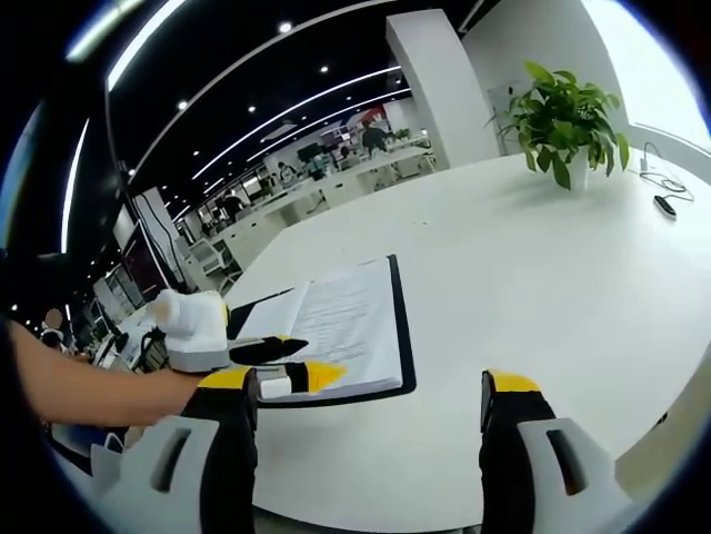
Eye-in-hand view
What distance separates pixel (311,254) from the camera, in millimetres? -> 714 millimetres.
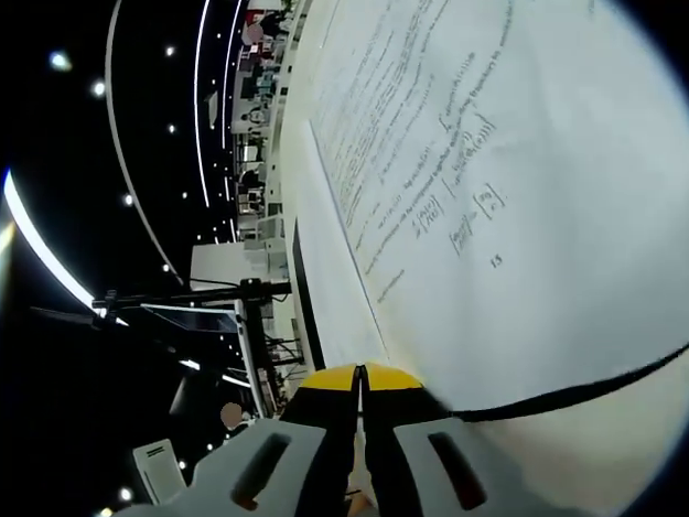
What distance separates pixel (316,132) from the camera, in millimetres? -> 202 millimetres.
